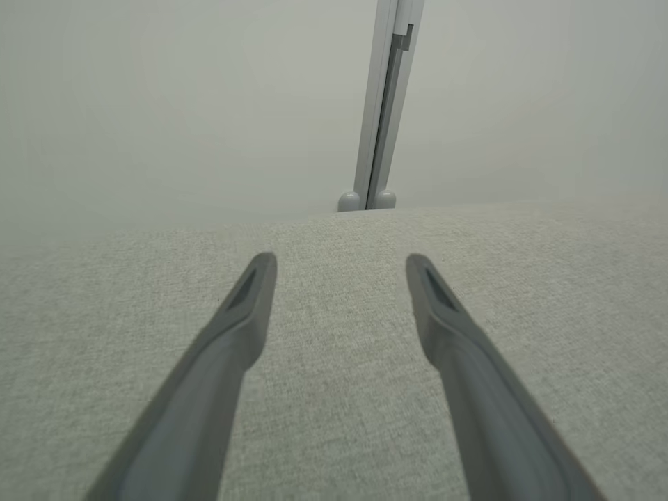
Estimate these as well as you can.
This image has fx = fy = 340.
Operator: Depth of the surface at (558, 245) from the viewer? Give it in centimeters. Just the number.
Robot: 26
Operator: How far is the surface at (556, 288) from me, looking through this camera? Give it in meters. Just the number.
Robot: 0.21
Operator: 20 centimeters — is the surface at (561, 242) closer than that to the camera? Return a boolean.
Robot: false
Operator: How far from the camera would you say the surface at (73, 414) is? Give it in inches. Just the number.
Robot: 5
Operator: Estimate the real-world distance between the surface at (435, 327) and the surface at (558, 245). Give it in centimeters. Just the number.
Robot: 24
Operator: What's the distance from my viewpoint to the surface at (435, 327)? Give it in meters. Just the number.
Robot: 0.08
